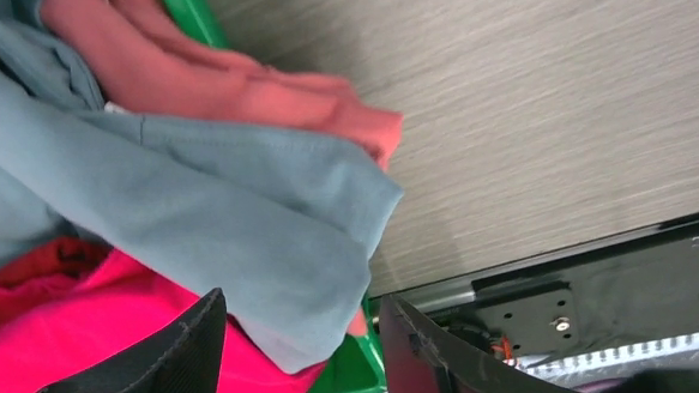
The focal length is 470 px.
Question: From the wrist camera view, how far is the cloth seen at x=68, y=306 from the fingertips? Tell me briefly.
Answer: The Euclidean distance from the gripper fingertips to the cloth seen at x=68, y=306 is 15.9 centimeters.

